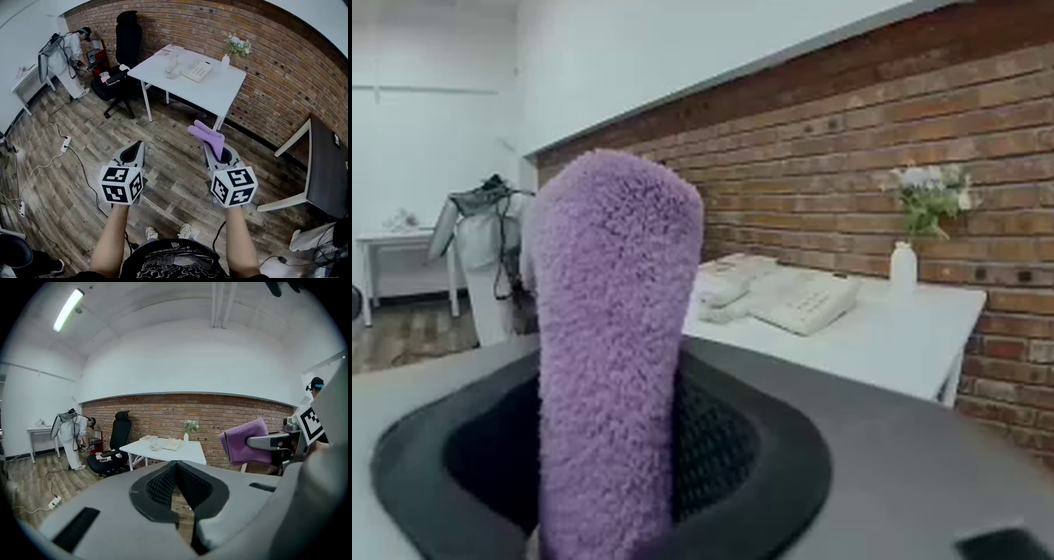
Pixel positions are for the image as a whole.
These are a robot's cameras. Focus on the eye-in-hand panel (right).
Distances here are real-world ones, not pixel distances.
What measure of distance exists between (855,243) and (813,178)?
0.237 m

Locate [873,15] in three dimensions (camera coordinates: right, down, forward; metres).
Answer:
(0.460, -0.590, 0.685)

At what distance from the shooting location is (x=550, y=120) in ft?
7.427

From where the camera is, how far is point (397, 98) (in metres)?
2.126

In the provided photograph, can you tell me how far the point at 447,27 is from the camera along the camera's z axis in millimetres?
2205

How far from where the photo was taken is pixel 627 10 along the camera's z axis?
52.22 inches

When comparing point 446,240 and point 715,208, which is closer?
point 715,208

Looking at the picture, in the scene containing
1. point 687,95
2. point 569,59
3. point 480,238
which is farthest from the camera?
point 569,59

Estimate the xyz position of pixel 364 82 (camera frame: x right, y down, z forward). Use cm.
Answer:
(-305.1, -158.7, 186.2)

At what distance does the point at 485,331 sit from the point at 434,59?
2.722 meters

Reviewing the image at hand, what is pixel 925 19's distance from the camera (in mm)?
711

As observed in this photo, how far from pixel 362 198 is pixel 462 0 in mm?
2302

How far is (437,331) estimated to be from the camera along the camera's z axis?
2399 millimetres

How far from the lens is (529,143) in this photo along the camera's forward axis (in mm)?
2741

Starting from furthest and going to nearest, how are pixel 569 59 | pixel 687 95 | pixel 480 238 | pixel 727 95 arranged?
pixel 569 59, pixel 480 238, pixel 687 95, pixel 727 95

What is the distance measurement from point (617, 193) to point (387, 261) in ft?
12.592

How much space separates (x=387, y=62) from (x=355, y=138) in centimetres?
82.9

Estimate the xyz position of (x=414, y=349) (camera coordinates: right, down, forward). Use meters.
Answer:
(-1.979, 0.657, 2.064)

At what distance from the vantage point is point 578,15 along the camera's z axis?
1.670 m

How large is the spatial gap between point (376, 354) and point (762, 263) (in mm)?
2586

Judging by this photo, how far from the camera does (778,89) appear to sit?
109.0 centimetres

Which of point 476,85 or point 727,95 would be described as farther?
point 476,85

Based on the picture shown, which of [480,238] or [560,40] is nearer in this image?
[480,238]
